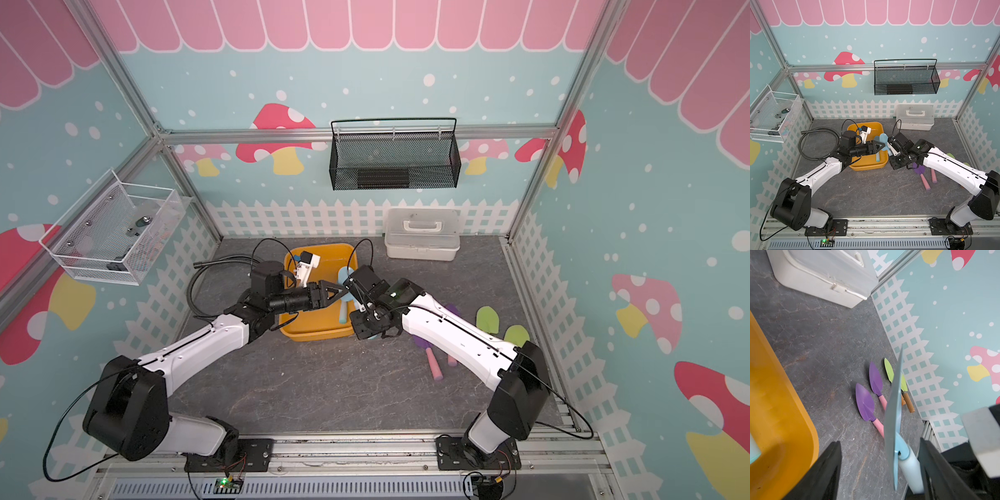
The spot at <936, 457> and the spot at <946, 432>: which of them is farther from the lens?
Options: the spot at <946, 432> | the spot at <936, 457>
the spot at <946, 432>
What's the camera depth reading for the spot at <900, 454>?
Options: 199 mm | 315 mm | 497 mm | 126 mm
126 mm
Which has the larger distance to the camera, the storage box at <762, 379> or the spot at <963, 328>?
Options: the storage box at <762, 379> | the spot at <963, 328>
the spot at <963, 328>
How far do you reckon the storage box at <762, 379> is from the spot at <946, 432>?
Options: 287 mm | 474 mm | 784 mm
784 mm
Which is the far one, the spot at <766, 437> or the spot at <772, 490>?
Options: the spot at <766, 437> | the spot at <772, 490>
the spot at <766, 437>
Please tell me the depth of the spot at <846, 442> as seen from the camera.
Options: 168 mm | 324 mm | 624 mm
324 mm
